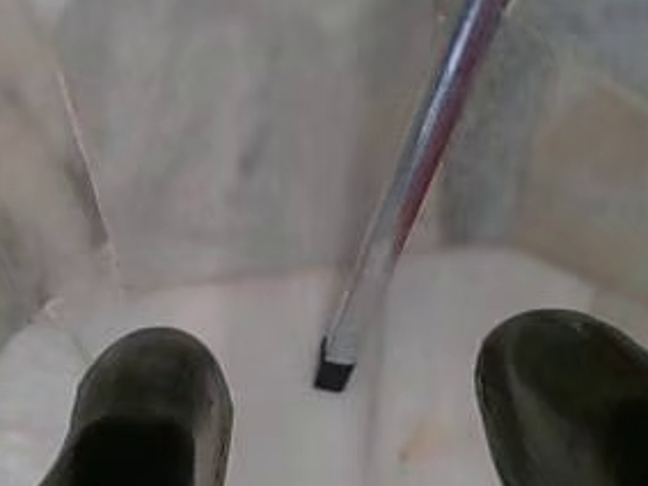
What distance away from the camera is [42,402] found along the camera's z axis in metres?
0.632

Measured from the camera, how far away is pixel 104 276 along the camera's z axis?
0.649 m

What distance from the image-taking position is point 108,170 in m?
0.659

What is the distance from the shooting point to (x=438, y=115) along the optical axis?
1.573 ft

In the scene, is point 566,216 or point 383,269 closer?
point 383,269

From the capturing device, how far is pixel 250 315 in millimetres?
660

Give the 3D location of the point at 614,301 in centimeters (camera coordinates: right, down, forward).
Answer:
(20.8, 4.4, 70.0)

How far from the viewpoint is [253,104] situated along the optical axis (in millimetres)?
678

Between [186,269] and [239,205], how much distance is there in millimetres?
60

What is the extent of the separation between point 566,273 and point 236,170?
250mm

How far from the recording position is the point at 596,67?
2.359 ft

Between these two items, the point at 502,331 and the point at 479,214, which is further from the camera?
the point at 479,214

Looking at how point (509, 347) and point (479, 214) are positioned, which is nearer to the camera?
point (509, 347)

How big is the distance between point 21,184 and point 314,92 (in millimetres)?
221

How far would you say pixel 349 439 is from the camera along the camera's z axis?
66.1 centimetres

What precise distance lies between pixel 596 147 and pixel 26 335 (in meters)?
0.434

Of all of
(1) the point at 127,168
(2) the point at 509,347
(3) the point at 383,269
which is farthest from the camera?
(1) the point at 127,168

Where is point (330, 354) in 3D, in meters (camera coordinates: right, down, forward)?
(0.004, 0.077, 0.634)

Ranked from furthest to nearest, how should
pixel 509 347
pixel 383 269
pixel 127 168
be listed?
1. pixel 127 168
2. pixel 383 269
3. pixel 509 347

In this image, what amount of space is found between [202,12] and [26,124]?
0.151 m

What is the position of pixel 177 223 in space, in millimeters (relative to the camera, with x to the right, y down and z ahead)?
(-105, -13, 661)

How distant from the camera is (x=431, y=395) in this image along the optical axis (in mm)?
673

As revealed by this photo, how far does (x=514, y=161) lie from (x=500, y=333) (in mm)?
612
